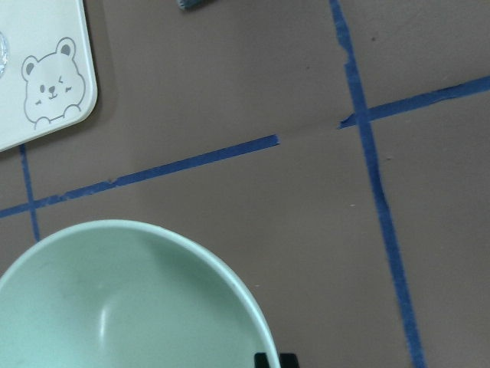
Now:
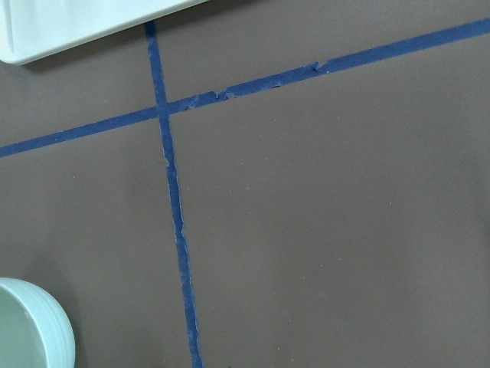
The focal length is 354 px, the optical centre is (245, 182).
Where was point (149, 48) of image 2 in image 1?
[22, 162]
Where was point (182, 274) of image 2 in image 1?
hidden
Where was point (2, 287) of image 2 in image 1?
out of view
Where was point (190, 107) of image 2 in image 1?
[44, 205]
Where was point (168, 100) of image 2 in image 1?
[33, 199]
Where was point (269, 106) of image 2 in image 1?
[86, 208]
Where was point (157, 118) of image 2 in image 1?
[28, 211]
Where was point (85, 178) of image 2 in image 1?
out of view
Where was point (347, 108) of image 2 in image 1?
[126, 212]
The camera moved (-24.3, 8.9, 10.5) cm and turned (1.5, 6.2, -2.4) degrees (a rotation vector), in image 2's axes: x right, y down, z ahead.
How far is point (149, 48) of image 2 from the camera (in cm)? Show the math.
Match in image 1: (22, 162)
Lens distortion: small
Without the rotation = (22, 162) rotated by (-1.5, -6.2, 2.4) degrees = (-34, 159)
Disparity in x = -34 − 149 = -183 px
Pixels from centre = -34 − 245 = -279 px
Depth = (focal length × move right − pixels from centre × move ahead) ÷ disparity = (354 × (-24.3) − (-279) × 10.5) ÷ (-183) = (-8602.2 − (-2929.5)) ÷ (-183) = -5672.7 ÷ (-183) = 31.0 cm
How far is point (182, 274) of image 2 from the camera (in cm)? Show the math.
Match in image 1: hidden, so can't triangulate
Depth ≈ 29.2 cm
